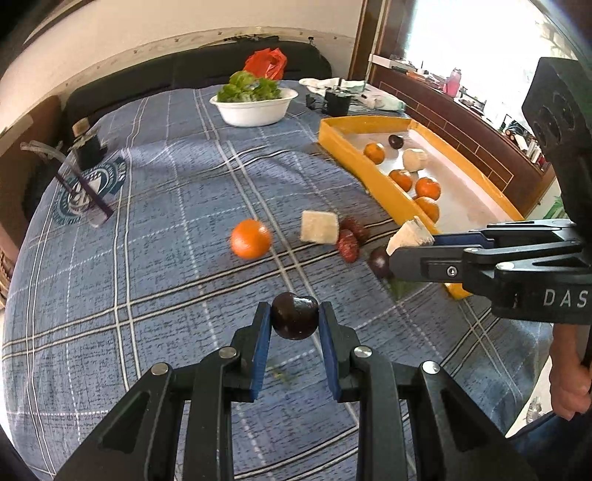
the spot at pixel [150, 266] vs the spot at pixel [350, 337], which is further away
spot at pixel [150, 266]
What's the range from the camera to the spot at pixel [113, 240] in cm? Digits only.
19.1
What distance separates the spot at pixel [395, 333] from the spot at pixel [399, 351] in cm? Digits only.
1.7
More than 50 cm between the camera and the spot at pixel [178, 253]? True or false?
False.
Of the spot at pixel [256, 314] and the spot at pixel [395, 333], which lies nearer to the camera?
spot at pixel [256, 314]
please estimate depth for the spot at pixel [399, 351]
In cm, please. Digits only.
15.9
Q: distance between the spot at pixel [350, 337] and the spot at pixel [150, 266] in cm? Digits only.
18.7
